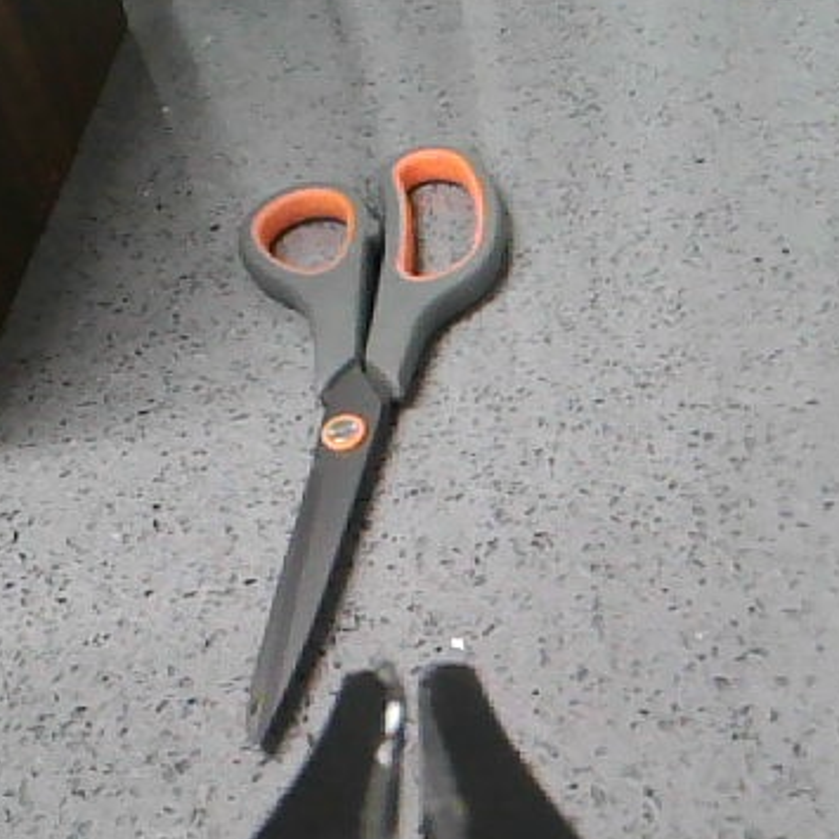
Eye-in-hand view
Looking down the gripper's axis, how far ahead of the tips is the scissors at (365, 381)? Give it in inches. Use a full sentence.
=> The forward offset of the scissors at (365, 381) from the gripper's fingertips along the tool axis is 7.0 inches.
